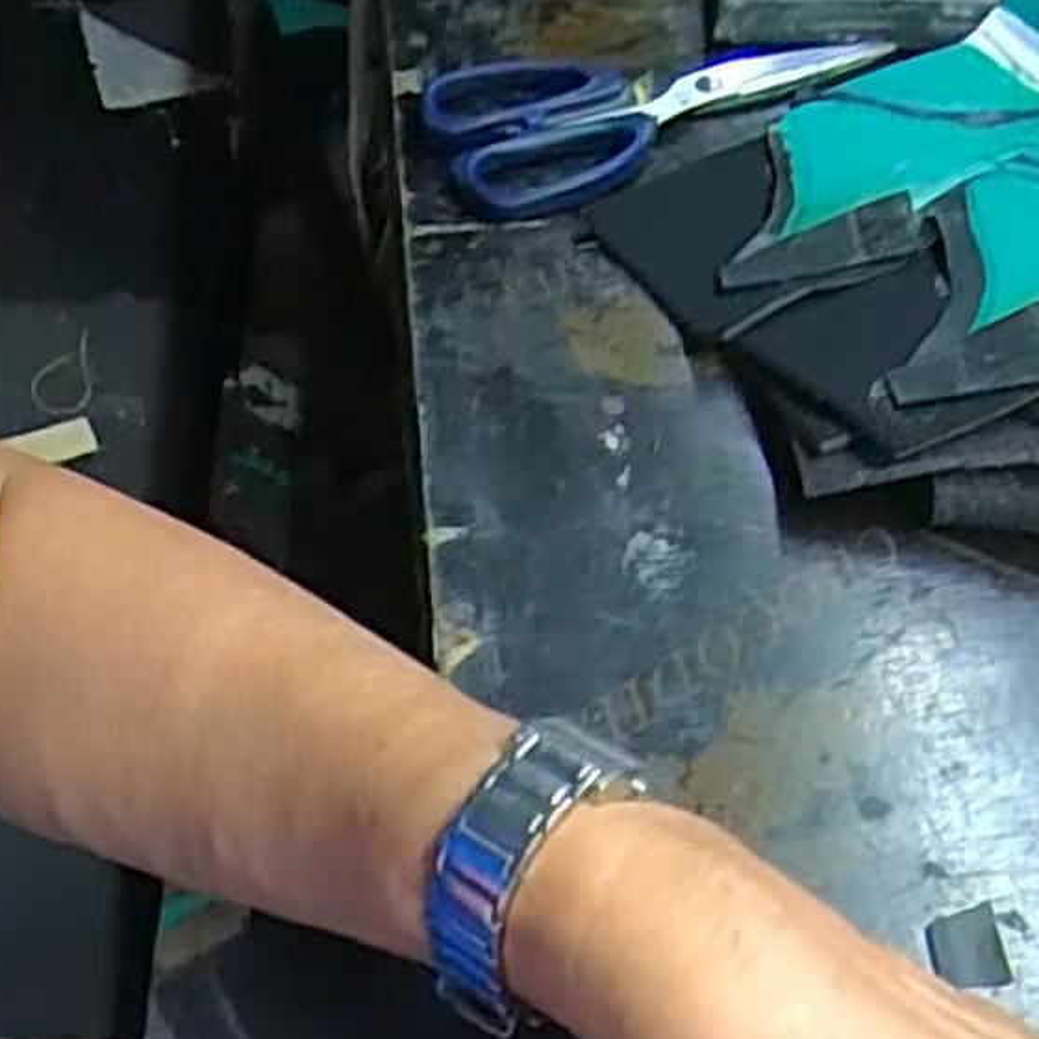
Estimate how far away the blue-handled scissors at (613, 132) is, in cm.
47.4
